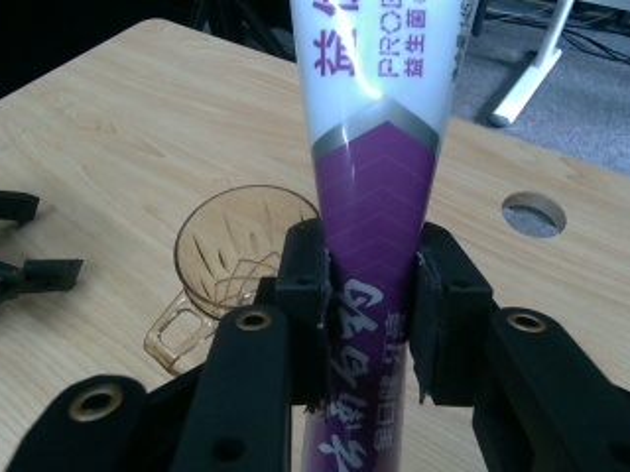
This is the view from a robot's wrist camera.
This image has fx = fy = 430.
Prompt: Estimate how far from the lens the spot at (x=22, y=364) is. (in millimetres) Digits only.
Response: 288

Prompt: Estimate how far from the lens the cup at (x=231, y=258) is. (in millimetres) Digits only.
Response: 274

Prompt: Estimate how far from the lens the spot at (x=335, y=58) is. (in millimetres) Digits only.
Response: 72

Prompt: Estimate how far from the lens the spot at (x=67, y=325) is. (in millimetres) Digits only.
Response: 305

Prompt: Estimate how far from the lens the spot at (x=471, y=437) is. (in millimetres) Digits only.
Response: 245

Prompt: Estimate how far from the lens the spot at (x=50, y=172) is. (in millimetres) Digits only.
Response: 409

